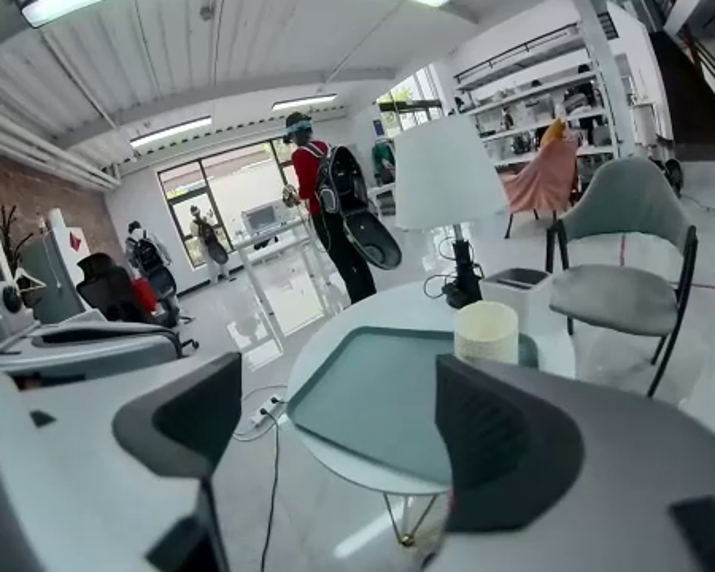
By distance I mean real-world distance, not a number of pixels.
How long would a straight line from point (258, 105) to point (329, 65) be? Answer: Looks like 4.7ft.
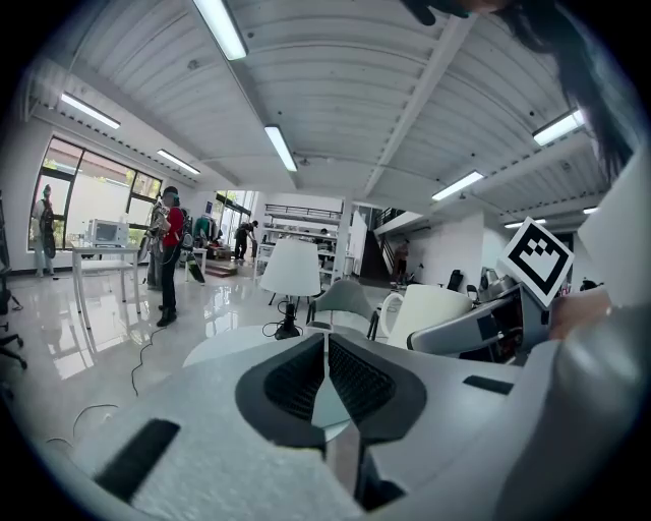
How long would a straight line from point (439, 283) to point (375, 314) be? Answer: Looks like 15.7ft.
